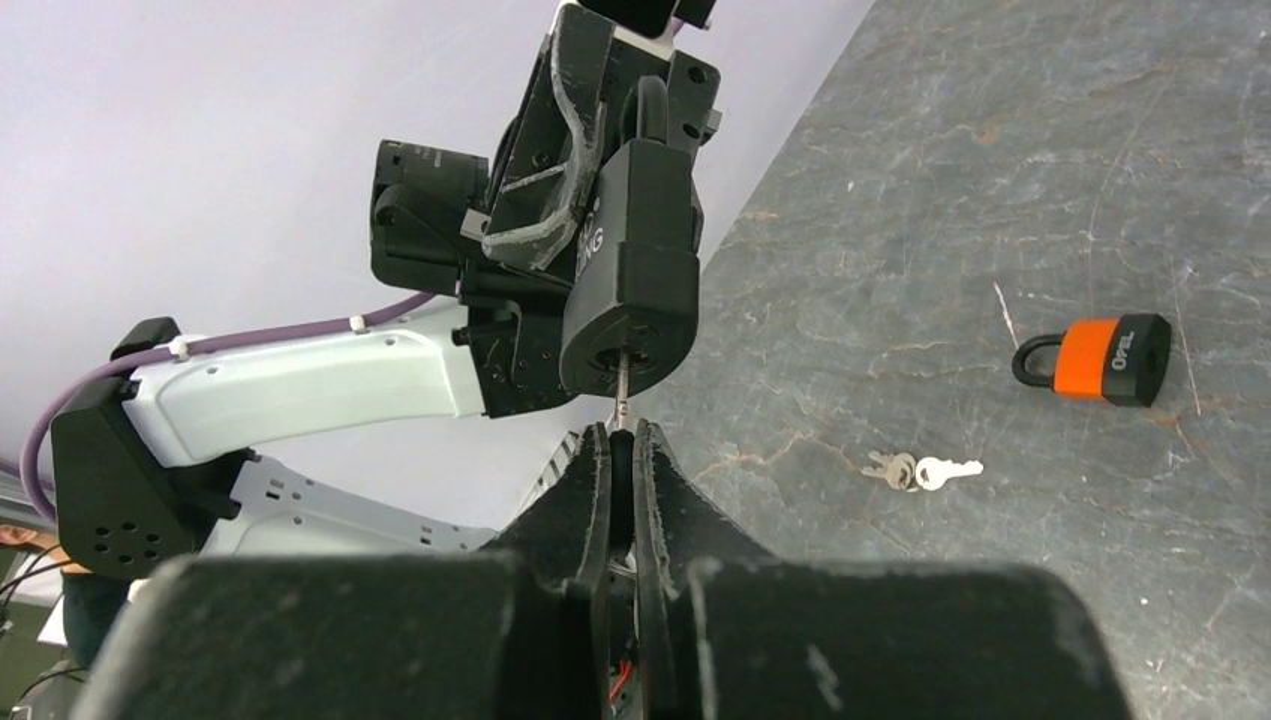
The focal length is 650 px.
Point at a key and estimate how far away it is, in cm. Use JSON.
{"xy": [937, 471], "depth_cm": 40.0}
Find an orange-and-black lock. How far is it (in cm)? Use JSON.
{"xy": [1114, 351], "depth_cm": 32.2}
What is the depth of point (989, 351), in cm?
40.5
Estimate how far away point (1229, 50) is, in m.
0.364
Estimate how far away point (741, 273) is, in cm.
67.2
